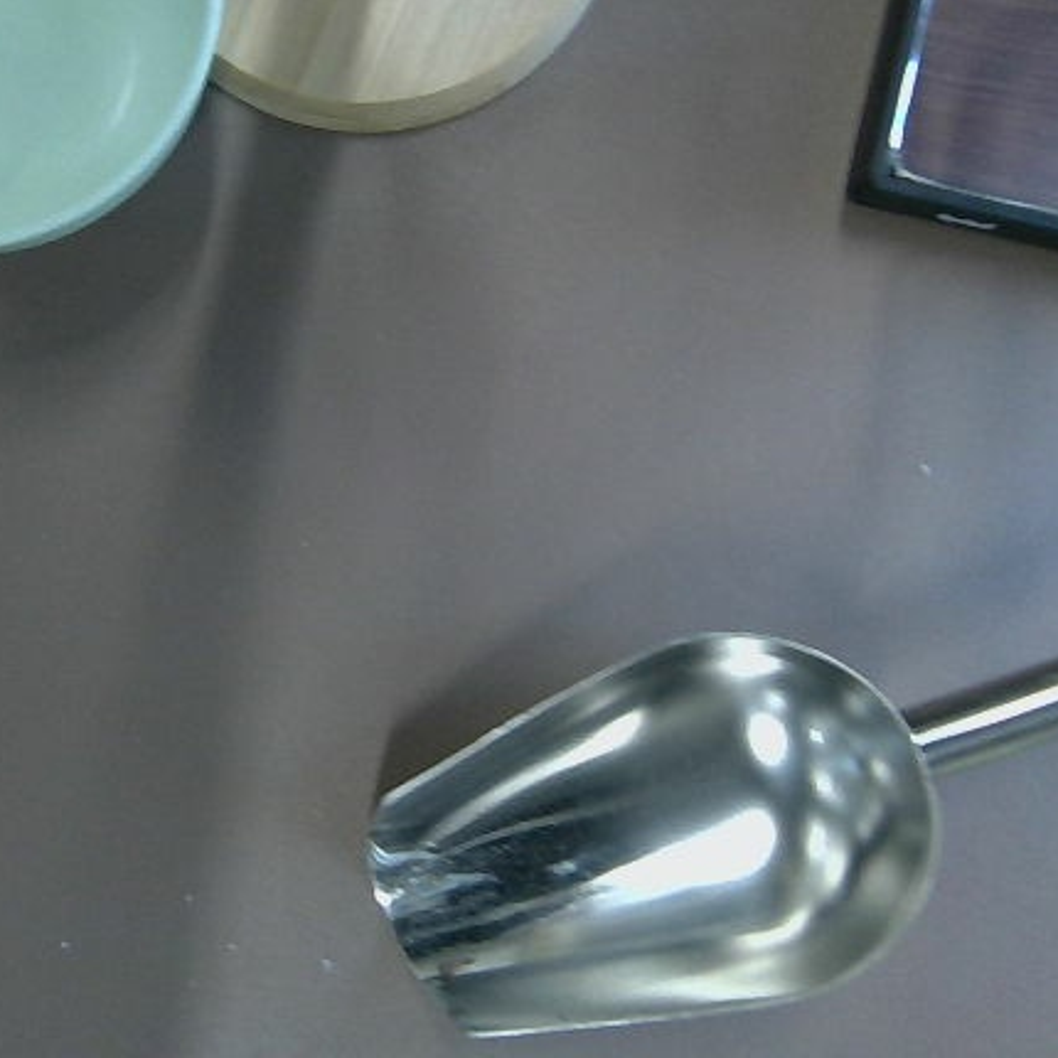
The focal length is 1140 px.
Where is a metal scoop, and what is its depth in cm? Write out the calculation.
Location: (702, 830)
Opposite edges: (751, 635), (799, 995)
Span in the image = √((799 - 751)² + (995 - 635)²) = 363 px
Physical span ≈ 9.5 cm
Distance from the camera = focal length · physical span / span in the image = 1140 · 9.5 / 363 = 29.8 cm
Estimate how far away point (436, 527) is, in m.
0.332
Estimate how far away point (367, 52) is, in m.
0.328
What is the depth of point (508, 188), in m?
0.336
